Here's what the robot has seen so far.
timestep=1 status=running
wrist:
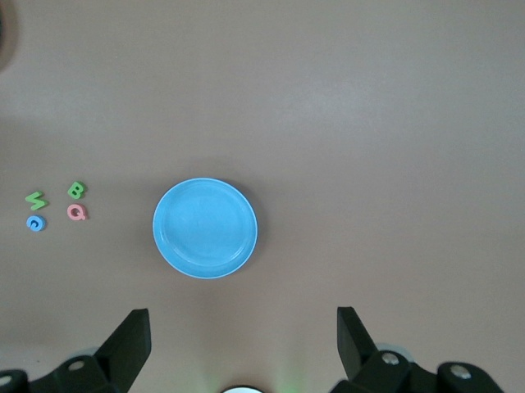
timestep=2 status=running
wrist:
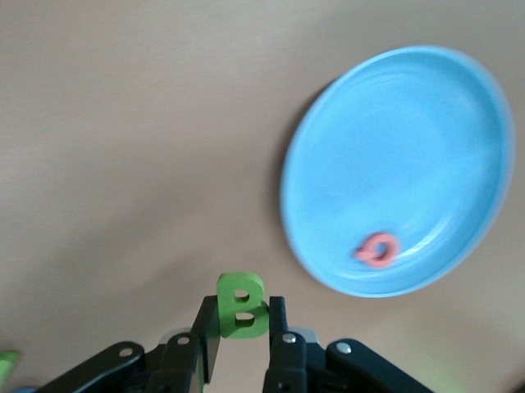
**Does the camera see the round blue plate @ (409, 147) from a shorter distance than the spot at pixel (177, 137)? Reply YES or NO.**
NO

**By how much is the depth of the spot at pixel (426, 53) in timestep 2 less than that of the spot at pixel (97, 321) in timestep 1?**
45.6 cm

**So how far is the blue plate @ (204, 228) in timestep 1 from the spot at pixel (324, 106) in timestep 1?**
31.9 cm

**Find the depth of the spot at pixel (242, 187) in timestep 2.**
24.1 cm

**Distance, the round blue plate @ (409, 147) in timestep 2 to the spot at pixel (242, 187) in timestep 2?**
14.2 cm

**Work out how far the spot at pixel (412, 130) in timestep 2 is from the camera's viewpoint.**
25.6 cm

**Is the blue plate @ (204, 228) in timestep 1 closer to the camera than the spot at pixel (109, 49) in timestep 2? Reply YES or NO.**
NO

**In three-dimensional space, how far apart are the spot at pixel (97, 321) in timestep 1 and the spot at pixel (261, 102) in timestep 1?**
57.0 cm

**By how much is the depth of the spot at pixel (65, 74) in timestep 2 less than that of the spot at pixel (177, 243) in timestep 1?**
42.7 cm

